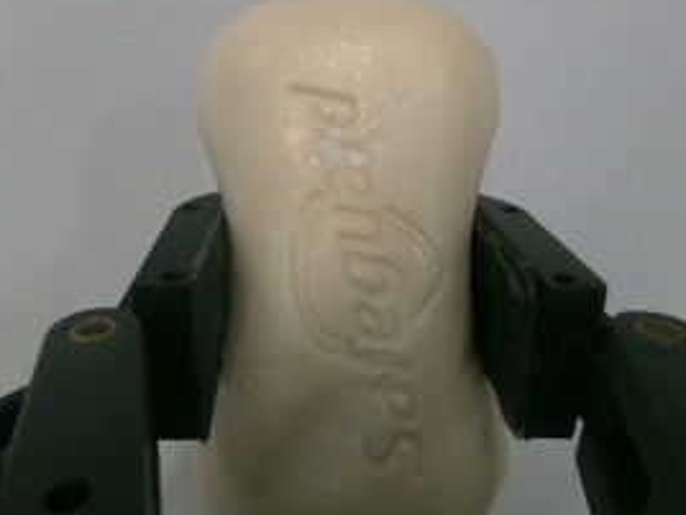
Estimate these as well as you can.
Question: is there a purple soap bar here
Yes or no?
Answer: no

